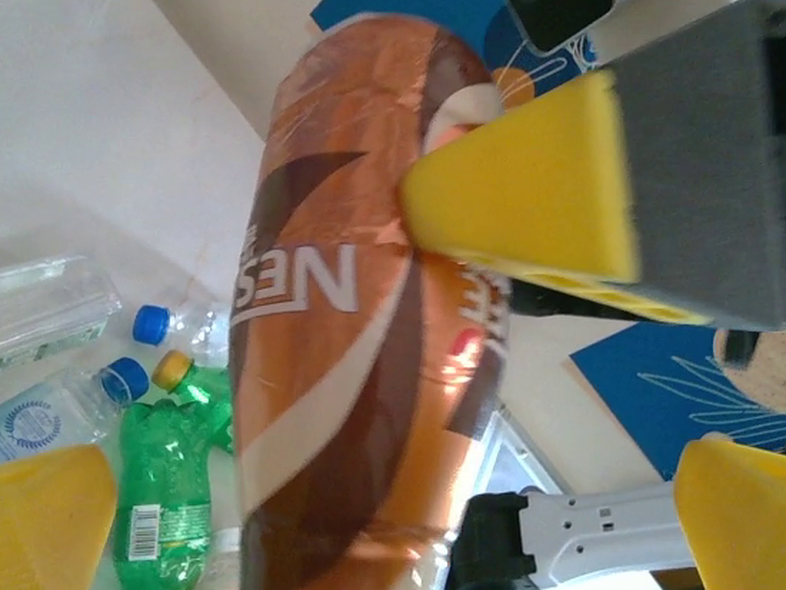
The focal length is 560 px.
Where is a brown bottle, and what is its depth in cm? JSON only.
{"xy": [352, 352], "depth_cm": 10.1}
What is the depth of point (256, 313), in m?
0.11
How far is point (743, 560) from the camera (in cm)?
7.7
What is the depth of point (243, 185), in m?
0.64
